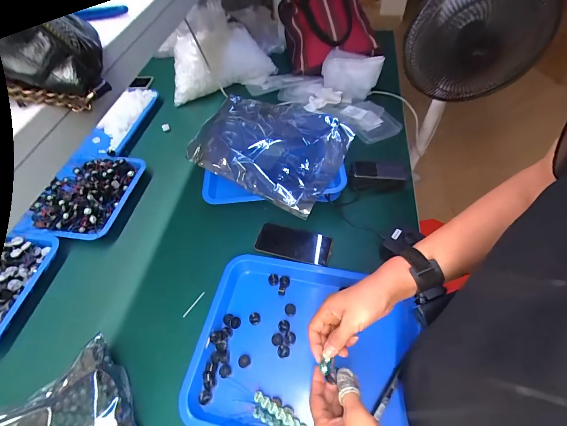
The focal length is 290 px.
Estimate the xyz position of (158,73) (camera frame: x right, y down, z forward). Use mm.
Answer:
(-409, -455, 948)

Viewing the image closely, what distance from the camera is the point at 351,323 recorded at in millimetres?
373

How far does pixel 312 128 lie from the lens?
68.3 cm

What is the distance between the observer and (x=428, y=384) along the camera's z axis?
30.4 cm

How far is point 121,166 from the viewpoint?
74.1 cm

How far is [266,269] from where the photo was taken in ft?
1.96

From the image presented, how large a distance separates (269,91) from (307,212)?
17.80 inches

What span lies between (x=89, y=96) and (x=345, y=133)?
0.54 metres

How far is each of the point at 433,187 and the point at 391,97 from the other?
838mm

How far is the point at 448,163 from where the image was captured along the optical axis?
157.1cm

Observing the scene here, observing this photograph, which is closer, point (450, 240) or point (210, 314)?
point (450, 240)

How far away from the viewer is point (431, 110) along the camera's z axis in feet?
3.06

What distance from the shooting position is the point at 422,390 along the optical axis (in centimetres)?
31.6

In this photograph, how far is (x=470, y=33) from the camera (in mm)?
648

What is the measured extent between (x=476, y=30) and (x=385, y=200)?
16.70 inches

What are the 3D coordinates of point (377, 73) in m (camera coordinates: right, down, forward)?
(0.275, -0.405, 0.845)

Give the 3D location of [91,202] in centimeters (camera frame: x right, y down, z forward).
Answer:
(-45.3, -2.6, 68.3)

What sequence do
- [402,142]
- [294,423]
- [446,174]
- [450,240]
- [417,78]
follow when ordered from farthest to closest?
[446,174] > [402,142] > [417,78] > [294,423] > [450,240]

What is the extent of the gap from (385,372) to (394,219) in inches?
12.23

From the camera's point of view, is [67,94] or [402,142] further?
[402,142]

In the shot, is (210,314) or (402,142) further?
(402,142)

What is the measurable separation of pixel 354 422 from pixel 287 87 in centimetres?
81.1

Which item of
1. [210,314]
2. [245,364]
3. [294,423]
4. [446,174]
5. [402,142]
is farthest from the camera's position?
[446,174]
